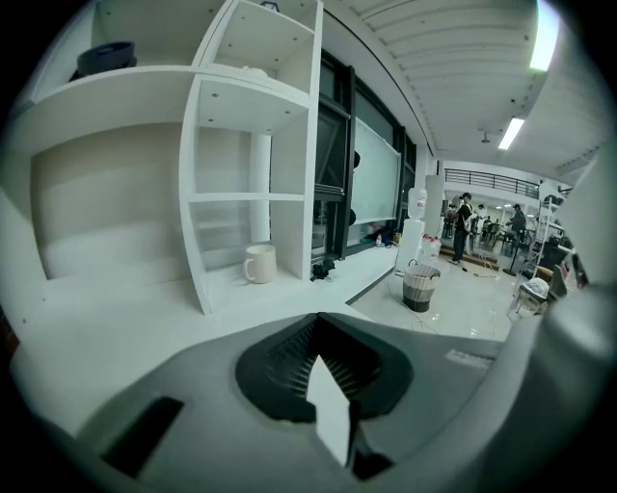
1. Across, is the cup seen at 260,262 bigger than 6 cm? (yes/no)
Yes
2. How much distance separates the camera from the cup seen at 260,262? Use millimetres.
373
